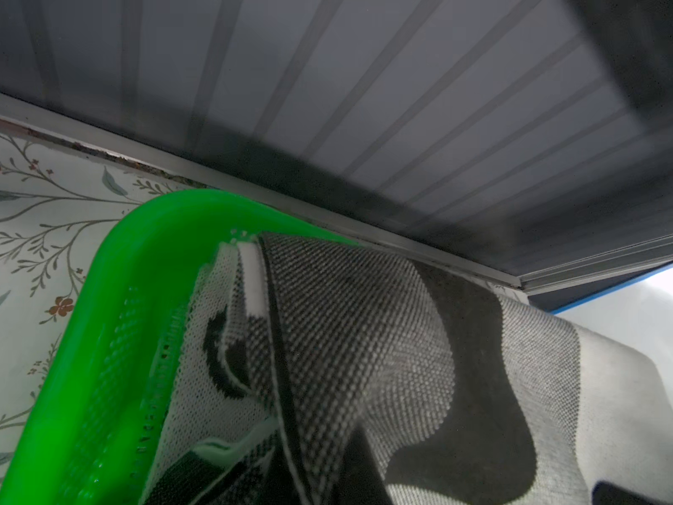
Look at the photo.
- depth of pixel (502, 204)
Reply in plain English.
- Relative to the camera, pixel (502, 204) sits at a depth of 41.8 cm.
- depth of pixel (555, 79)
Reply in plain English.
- Relative to the camera, pixel (555, 79) sits at a depth of 25.0 cm.
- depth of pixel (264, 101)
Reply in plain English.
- Relative to the camera, pixel (264, 101) sits at a depth of 24.8 cm.
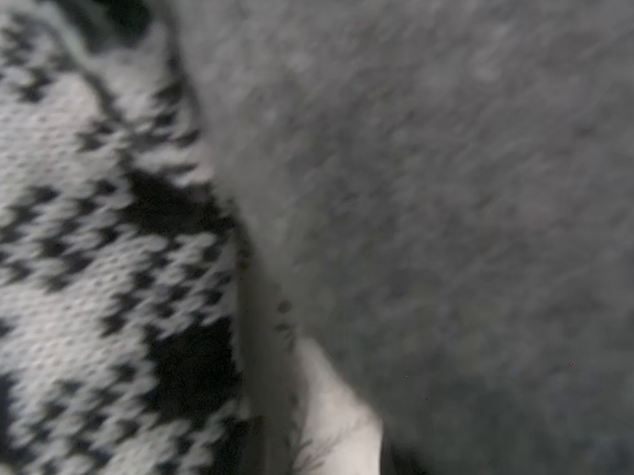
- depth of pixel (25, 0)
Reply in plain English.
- Relative to the camera, pixel (25, 0) sits at a depth of 7.5 cm.
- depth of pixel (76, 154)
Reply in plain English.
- Relative to the camera, pixel (76, 154) sits at a depth of 8.1 cm.
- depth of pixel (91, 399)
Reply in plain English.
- Relative to the camera, pixel (91, 399) sits at a depth of 9.2 cm.
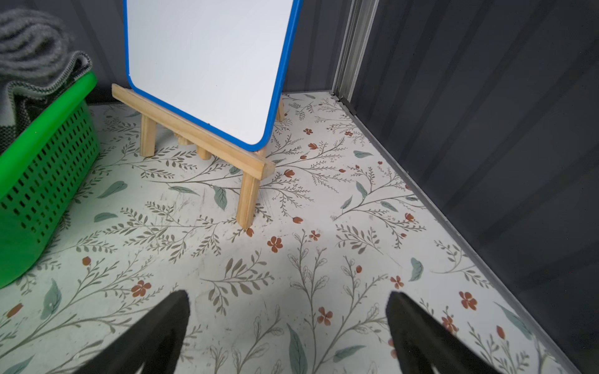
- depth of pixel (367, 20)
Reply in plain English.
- Relative to the camera, pixel (367, 20) sits at a depth of 43.2 cm.
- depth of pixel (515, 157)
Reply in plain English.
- Relative to the camera, pixel (515, 157) sits at a depth of 23.9 cm.
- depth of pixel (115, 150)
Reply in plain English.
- Relative to the camera, pixel (115, 150) sits at a depth of 30.5 cm.
